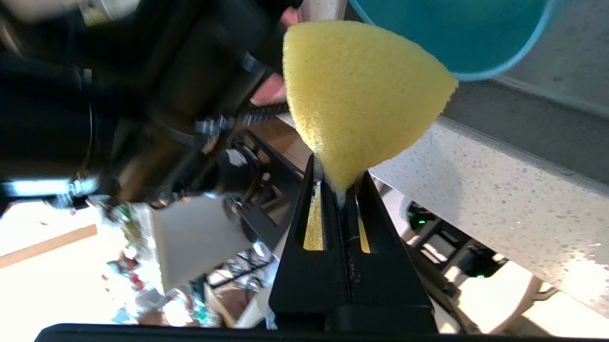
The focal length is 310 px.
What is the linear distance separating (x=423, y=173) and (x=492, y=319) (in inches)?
38.71

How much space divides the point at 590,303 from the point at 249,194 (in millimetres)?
491

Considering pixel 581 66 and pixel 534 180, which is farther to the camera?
pixel 581 66

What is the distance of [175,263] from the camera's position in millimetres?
1643

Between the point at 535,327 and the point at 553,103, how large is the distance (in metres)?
1.197

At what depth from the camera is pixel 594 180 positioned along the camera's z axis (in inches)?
9.88

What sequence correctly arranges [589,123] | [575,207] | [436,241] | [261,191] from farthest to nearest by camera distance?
[436,241], [261,191], [589,123], [575,207]

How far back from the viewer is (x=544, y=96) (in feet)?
1.329

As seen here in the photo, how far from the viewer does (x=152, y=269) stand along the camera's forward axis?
1523mm

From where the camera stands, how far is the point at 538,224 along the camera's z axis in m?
0.280

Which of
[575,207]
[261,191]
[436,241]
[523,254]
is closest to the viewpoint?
[575,207]

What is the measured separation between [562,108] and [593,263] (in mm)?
227

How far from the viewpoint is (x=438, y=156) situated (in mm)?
330

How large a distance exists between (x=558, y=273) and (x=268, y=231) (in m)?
0.441

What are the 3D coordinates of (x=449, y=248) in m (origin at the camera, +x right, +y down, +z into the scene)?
(0.455, 0.236, 0.959)

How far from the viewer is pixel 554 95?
397 mm

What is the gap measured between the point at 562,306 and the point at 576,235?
1.192 m

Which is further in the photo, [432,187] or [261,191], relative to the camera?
[261,191]

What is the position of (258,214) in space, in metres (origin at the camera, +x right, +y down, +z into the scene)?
(-0.094, 0.082, 0.610)

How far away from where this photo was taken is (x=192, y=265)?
5.636 feet

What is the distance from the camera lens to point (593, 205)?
0.248 m

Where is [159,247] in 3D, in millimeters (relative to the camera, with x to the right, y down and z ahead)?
(-681, 345, 1423)

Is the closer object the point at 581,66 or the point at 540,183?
the point at 540,183
